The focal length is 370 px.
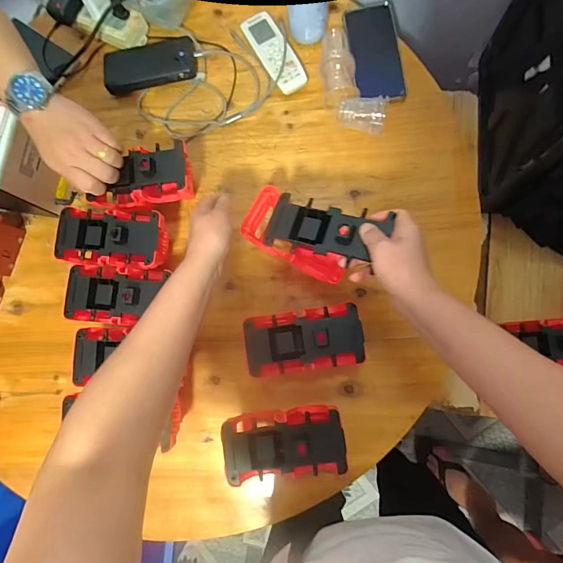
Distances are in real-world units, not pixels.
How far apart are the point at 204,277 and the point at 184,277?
22mm

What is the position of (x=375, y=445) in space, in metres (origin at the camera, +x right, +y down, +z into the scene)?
(0.137, 0.238, 0.538)

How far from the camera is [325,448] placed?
17.83 inches

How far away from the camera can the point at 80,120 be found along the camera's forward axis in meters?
0.465

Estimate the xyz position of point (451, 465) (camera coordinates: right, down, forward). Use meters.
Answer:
(0.538, 0.582, 1.181)

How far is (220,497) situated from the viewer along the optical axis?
0.550 meters

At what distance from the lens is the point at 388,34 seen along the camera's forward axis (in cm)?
59.3

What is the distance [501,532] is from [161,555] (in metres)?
0.841

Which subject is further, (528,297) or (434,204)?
(528,297)

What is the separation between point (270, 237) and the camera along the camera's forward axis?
1.486 feet

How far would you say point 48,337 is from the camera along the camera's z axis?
1.965 feet

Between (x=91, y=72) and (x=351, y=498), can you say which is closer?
(x=91, y=72)

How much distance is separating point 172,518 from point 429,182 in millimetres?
641

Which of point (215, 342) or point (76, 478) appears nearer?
point (76, 478)

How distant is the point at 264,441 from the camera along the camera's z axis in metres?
0.465

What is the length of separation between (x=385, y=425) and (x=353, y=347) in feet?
0.517

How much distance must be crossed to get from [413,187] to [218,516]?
582 millimetres

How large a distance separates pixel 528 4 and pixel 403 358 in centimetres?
60.2

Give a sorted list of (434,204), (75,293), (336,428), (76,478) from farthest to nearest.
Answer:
(434,204) > (75,293) > (336,428) > (76,478)

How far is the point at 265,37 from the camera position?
612 millimetres

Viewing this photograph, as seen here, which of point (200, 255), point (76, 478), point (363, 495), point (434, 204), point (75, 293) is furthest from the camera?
point (363, 495)

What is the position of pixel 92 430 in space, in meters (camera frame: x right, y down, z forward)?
(-0.141, 0.112, 0.275)

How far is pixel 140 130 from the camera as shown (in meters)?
0.629
